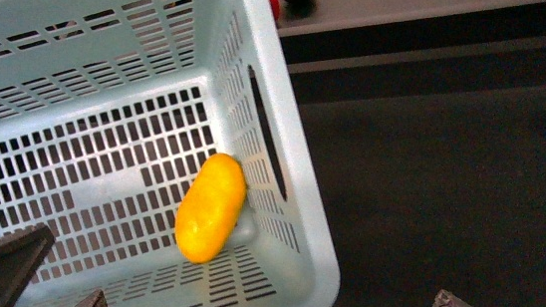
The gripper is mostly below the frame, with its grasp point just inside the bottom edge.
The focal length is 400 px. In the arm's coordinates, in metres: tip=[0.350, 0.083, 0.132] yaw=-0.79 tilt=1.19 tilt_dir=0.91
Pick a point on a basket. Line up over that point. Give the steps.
Basket: pixel (73, 106)
Where the gripper would land: below the image
Offset right in the image ≈ -0.240 m
Offset up in the image ≈ 0.324 m
Image right, in the arm's axes = (cos(yaw), sin(yaw)) = (cos(-0.79), sin(-0.79)) = (0.704, -0.710)
Image up, in the arm's axes = (-sin(yaw), cos(yaw)) = (0.710, 0.704)
Move = offset right * image right + offset up * image up = -0.240 * (0.704, -0.710) + 0.324 * (0.710, 0.704) = (0.061, 0.398) m
Target = tip + move = (0.350, 0.083) + (0.061, 0.398) = (0.411, 0.481) m
Length of the move = sqrt(0.061^2 + 0.398^2) = 0.403 m
Lined up before moving (within 0.02 m)? 0.403 >= 0.02, so no
